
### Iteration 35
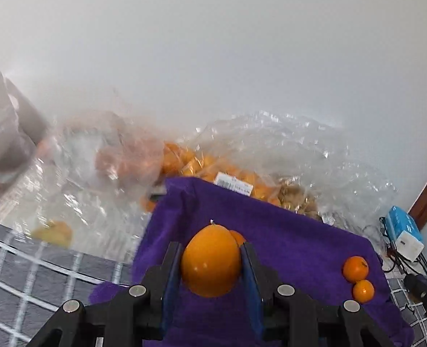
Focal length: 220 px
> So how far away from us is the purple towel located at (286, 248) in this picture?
Roughly 11.3 inches.
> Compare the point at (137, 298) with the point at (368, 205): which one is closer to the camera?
Should be the point at (137, 298).

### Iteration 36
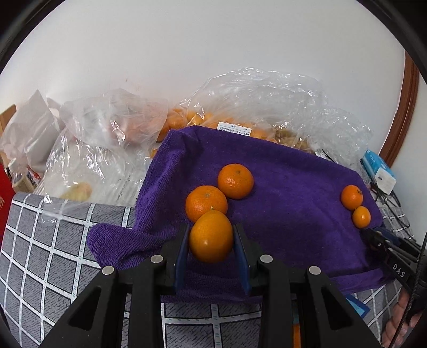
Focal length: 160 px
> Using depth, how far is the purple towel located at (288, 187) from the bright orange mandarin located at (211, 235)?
I get 6.3 inches.
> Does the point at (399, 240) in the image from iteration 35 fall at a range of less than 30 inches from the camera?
yep
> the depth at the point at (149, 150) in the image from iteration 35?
Somewhere near 12.2 inches.

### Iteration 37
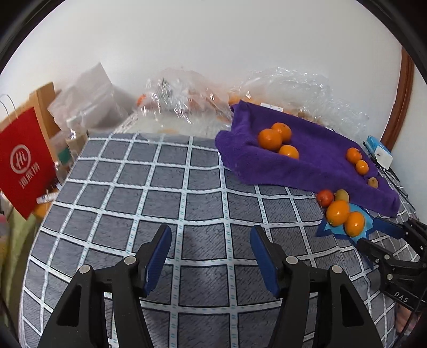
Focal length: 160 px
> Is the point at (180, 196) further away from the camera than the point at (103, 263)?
yep
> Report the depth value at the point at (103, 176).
That's 6.8 inches.
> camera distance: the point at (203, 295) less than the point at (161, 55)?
yep
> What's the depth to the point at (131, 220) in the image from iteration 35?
Around 9.5 inches.
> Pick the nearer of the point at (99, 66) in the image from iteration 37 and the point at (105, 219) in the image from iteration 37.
That's the point at (105, 219) in the image from iteration 37.
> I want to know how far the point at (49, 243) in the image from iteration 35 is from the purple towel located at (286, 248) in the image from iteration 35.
11.7 inches
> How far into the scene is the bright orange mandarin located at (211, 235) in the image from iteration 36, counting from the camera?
Estimated at 4.0 inches.
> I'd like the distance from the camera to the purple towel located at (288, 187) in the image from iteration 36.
Roughly 8.4 inches.
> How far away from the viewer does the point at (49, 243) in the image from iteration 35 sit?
Somewhere near 6.9 inches.
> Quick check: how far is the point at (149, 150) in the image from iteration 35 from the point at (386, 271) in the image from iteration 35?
Straight line: 18.7 inches.
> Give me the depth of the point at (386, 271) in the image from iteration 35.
Its depth is about 11.8 inches.
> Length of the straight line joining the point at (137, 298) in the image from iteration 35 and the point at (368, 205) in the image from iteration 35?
18.9 inches
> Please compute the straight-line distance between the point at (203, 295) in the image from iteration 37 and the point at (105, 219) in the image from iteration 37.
Roughly 4.5 inches in a straight line.
